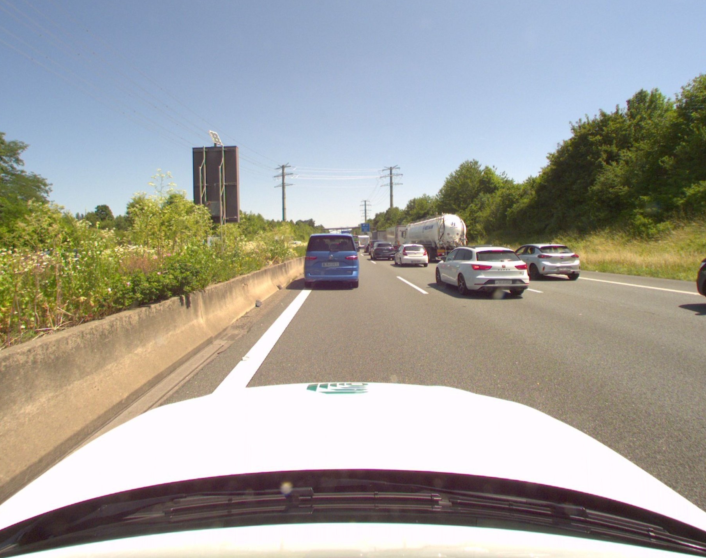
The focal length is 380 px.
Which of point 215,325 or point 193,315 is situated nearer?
point 193,315

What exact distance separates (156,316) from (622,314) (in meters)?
8.72

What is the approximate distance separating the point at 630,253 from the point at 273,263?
18756mm

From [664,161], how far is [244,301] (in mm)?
32074

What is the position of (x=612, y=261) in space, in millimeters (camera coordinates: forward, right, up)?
(20631, 13531, 973)

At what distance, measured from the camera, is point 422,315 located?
8210mm

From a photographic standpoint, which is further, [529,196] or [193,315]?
[529,196]

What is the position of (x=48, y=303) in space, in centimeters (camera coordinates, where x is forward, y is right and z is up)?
(364, -303, -24)

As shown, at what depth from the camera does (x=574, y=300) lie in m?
10.0

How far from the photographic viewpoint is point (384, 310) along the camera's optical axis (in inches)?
343

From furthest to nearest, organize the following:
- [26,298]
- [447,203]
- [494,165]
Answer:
[447,203] > [494,165] > [26,298]

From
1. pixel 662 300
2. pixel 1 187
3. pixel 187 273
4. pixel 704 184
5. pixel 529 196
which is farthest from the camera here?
pixel 1 187

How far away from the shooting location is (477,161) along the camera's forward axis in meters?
63.9

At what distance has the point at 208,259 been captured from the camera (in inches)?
260

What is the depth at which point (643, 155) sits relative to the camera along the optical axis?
96.6ft

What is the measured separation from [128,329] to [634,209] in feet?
107

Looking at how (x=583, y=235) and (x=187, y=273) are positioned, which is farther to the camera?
(x=583, y=235)

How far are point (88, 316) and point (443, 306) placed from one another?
287 inches

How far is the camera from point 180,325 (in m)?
5.31

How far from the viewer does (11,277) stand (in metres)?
3.23

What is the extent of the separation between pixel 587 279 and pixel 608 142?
23.5 meters

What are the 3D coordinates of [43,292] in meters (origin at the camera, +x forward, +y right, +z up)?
(4.03, -3.43, -0.14)

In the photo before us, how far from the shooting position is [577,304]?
31.0 ft
